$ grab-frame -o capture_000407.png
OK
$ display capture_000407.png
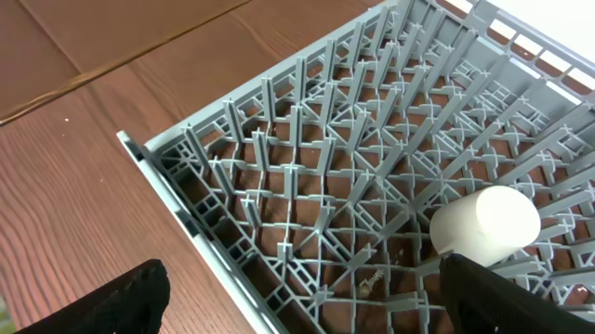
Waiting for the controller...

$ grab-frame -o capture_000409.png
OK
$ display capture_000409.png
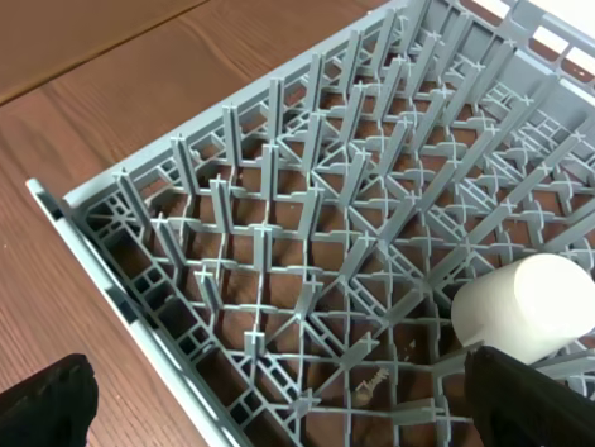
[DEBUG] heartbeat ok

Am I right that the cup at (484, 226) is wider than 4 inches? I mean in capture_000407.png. No.
